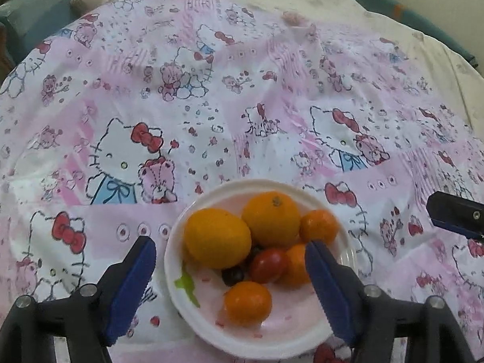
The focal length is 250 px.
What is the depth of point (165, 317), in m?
0.192
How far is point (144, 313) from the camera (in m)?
0.190
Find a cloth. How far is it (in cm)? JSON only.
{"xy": [175, 94], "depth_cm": 36.8}
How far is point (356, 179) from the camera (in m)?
0.315
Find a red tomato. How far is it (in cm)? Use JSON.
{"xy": [266, 267], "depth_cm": 21.4}
